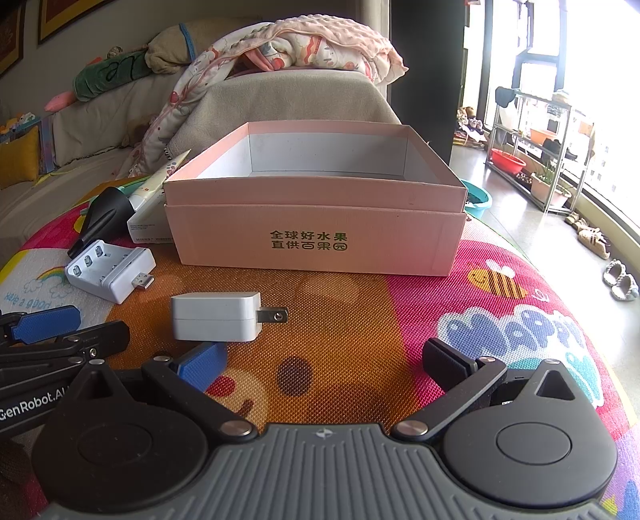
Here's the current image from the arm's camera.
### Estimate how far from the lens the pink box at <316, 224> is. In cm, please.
About 18.5 centimeters from the camera.

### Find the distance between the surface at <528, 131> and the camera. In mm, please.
Around 1816 millimeters.

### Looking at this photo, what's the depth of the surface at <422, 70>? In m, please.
Close to 0.754 meters.

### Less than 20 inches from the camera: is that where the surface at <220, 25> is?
no

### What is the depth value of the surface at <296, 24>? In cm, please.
Estimated at 34.3 centimeters.

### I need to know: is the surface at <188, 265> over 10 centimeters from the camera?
yes

